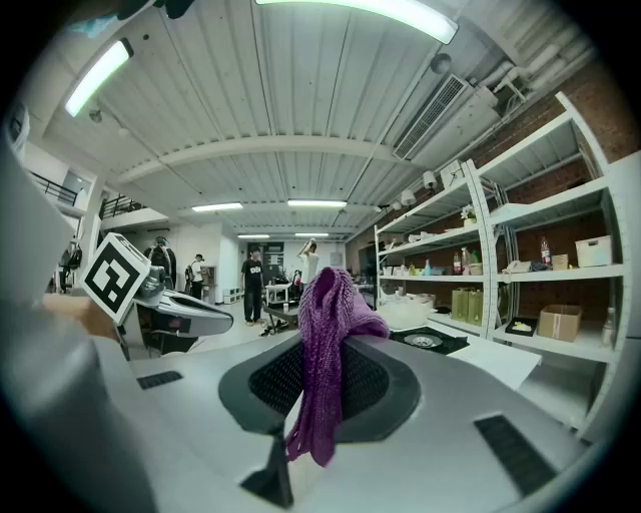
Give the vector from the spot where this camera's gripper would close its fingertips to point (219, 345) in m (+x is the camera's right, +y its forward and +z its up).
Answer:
(-1.552, 1.787, -1.315)

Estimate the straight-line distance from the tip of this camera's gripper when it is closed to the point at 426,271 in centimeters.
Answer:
198.3

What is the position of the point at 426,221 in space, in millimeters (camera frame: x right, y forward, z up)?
(1671, 2111, 550)

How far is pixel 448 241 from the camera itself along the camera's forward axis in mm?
1599

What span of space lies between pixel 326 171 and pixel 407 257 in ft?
7.32

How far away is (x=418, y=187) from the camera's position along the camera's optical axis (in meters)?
2.34

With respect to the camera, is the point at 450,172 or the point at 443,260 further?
the point at 443,260

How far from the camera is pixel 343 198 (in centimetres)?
355.8

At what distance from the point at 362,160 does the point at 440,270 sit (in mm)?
2012

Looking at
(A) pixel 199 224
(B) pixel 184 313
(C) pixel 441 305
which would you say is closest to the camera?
(B) pixel 184 313

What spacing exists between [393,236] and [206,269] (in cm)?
537.5

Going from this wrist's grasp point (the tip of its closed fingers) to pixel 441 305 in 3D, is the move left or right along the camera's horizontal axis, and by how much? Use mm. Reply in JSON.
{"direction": "right", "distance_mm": 1671}

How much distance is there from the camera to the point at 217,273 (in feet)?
14.32

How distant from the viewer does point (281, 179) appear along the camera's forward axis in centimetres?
271.6

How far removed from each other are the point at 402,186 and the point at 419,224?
110.0 centimetres

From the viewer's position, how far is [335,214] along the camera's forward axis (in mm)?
4591

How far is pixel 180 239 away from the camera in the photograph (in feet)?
13.91

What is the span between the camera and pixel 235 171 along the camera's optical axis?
7.614ft

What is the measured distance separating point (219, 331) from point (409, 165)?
315.1 cm

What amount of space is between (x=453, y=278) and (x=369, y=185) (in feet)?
8.23

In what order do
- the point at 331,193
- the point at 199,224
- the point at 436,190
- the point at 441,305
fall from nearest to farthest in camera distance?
1. the point at 441,305
2. the point at 436,190
3. the point at 331,193
4. the point at 199,224

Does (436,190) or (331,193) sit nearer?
(436,190)

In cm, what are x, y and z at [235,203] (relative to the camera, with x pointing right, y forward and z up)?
(-171.4, 274.2, 105.9)

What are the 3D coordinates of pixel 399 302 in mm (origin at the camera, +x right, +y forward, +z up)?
(1158, 2064, -678)

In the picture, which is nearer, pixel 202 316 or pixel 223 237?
pixel 202 316

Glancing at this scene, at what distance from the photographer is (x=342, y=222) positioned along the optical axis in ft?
17.36

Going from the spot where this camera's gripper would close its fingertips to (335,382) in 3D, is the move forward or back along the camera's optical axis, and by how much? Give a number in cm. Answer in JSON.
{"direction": "back", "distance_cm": 1.8}
